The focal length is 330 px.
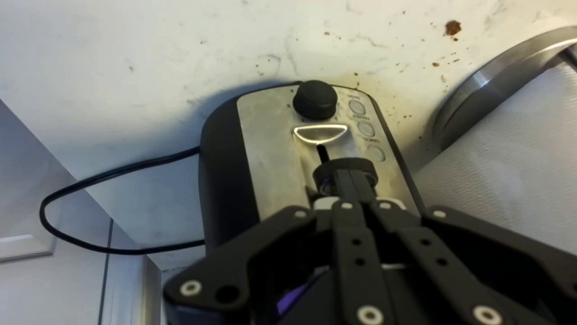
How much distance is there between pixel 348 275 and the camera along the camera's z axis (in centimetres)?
8.3

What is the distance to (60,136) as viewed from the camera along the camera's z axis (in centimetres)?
25.1

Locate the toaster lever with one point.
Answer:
(345, 164)

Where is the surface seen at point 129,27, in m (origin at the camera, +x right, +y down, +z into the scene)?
(-0.095, -0.080, 0.195)

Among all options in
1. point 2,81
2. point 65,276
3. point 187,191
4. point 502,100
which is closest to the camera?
point 2,81

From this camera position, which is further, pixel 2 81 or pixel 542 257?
pixel 2 81

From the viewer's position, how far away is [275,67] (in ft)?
0.786

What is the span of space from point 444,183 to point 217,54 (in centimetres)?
24.1

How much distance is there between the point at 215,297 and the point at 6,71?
212mm

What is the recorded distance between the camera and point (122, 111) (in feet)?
0.800

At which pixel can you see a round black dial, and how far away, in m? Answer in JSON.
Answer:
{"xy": [316, 100], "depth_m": 0.214}

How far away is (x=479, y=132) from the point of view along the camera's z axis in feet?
1.015

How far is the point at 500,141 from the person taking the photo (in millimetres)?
293

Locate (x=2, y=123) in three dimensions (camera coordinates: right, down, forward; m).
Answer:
(-0.586, -0.083, 0.674)

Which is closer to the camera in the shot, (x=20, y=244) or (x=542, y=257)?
(x=542, y=257)

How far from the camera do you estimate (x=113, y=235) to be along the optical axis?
21.78 inches

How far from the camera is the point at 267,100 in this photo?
0.227 metres

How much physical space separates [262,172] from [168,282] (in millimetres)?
114

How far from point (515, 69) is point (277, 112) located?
203mm
